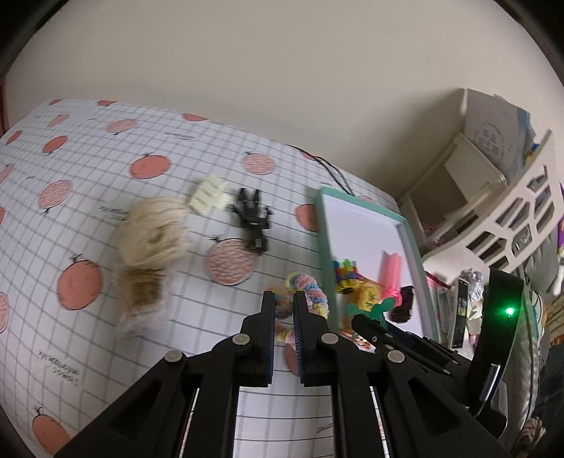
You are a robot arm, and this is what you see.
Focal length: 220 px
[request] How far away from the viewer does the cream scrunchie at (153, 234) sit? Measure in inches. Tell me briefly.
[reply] Estimated at 7.9 in.
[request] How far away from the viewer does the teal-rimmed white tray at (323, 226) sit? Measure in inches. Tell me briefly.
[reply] Estimated at 12.9 in.
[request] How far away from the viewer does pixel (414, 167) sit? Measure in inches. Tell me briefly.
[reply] Estimated at 20.9 in.
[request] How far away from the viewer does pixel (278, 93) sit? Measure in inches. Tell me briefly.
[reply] Estimated at 16.9 in.
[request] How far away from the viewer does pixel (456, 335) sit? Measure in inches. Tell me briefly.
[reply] Estimated at 12.8 in.
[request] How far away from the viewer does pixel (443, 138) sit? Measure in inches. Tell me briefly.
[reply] Estimated at 17.0 in.
